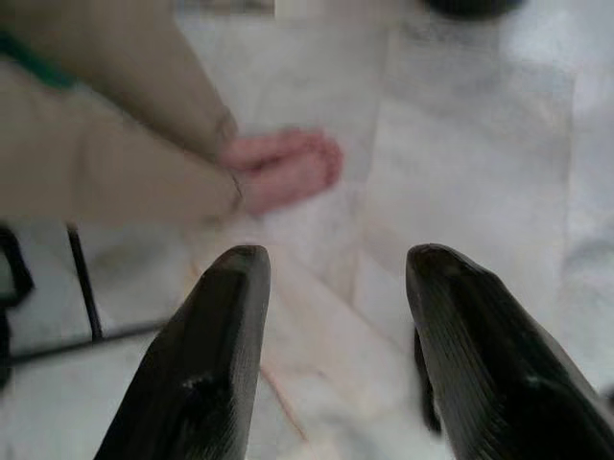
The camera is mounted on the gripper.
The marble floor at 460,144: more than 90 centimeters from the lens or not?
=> No.
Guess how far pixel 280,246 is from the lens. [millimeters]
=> Depth: 710 millimeters.
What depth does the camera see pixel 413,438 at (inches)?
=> Approximately 24.6 inches.
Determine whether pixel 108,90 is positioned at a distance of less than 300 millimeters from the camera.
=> No.
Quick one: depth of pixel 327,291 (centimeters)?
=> Maybe 68.3 centimeters.
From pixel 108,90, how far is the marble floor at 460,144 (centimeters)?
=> Straight line: 54.2 centimeters.
